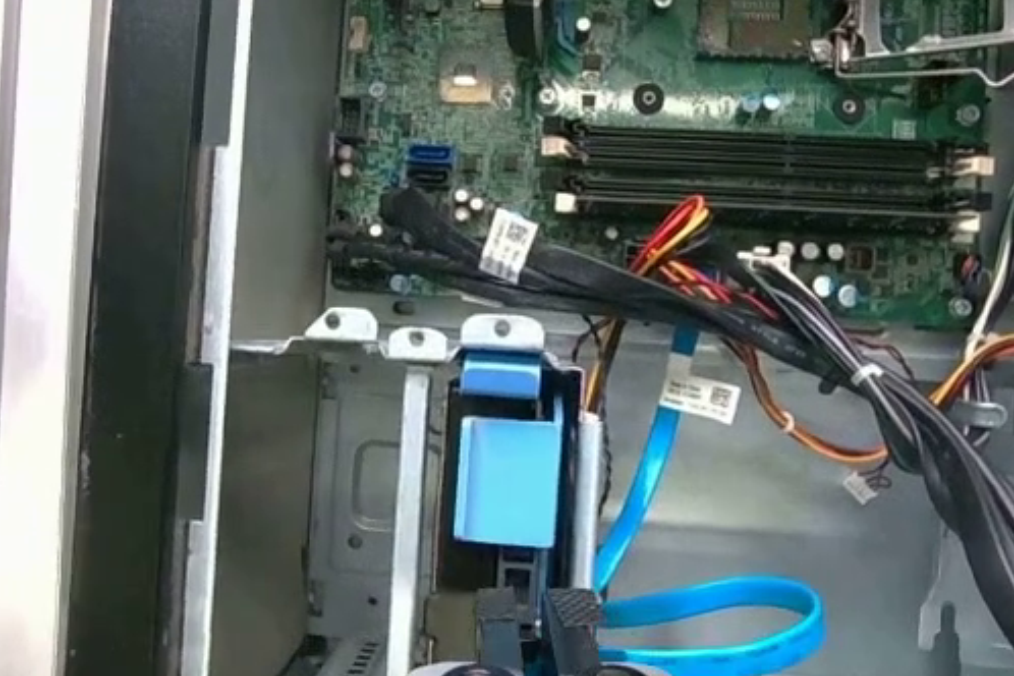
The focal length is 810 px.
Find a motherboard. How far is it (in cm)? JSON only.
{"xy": [729, 45], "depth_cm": 30.5}
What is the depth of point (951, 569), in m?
0.254
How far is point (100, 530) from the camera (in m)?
0.158
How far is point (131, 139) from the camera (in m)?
0.160
